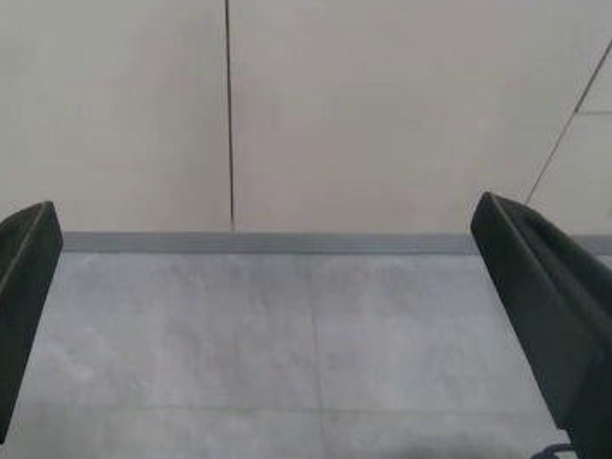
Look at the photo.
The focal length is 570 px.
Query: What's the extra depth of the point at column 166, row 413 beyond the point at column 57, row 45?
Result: 0.198 m
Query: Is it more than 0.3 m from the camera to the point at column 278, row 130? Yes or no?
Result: Yes
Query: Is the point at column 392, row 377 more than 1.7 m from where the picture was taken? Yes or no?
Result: No
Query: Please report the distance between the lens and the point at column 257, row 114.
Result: 0.725 m
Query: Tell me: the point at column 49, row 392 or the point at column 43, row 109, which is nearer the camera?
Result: The point at column 43, row 109
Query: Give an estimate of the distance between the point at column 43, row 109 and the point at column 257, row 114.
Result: 0.276 m
